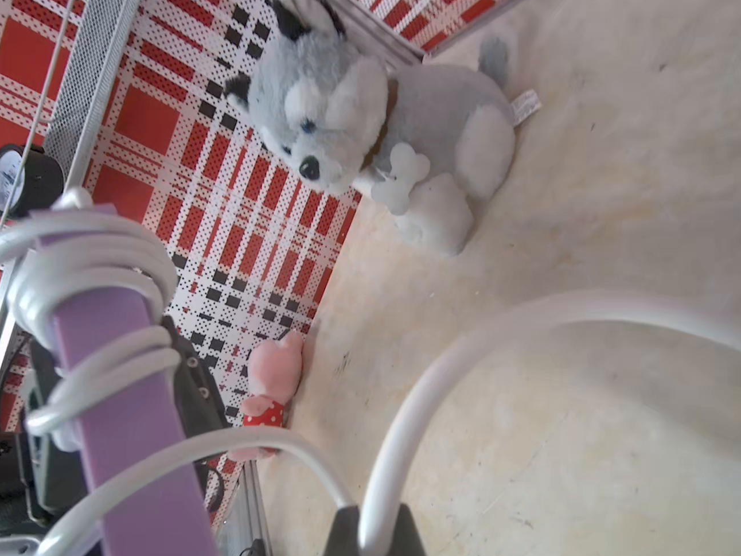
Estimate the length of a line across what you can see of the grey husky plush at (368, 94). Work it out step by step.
Real span ≈ 21.6 cm
Edge pixels: (269, 41), (507, 169)
Apparent span = √((507 - 269)² + (169 - 41)²) = 270 px
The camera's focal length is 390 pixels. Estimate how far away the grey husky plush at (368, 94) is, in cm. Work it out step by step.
Distance = focal length × real span / apparent span = 390 × 21.6 / 270 = 31.2 cm
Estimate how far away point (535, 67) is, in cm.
36.7
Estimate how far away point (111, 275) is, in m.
0.154
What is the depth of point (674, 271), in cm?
20.9
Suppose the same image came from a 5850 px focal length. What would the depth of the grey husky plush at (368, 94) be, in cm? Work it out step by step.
Distance = focal length × real span / apparent span = 5850 × 21.6 / 270 = 468.0 cm
